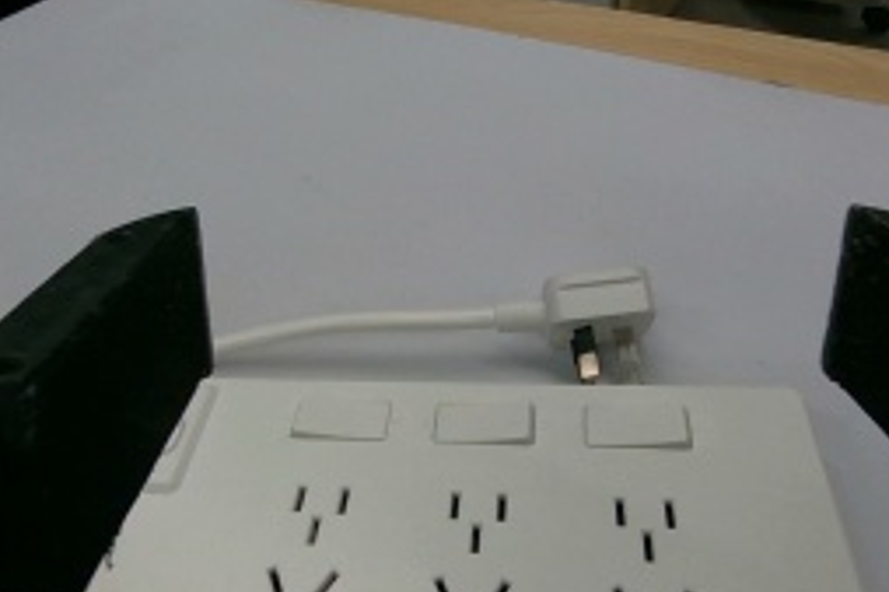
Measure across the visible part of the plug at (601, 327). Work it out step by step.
Physical span ~ 3.4 cm
Edges: (547, 334), (647, 322)
Span in the image = sqrt((647 - 547)**2 + (334 - 322)**2) = 101 px
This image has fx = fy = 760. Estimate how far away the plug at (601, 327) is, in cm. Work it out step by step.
Depth = focal length * physical span / span in the image = 760 * 3.4 / 101 = 25.6 cm
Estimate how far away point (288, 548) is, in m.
0.201
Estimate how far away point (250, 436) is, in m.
0.230
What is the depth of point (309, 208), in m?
0.358
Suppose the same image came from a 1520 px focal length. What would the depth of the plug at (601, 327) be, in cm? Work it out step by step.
Depth = focal length * physical span / span in the image = 1520 * 3.4 / 101 = 51.2 cm
